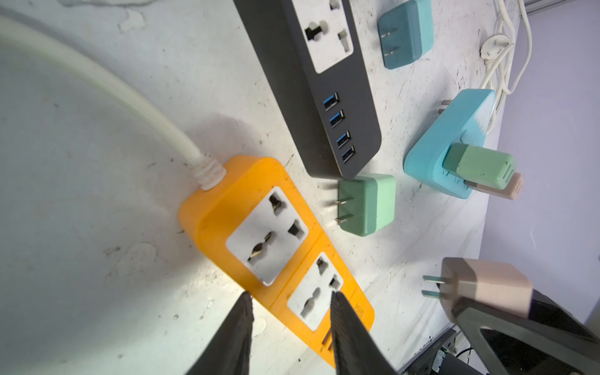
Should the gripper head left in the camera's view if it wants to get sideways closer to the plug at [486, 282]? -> No
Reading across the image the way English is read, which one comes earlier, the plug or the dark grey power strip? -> The dark grey power strip
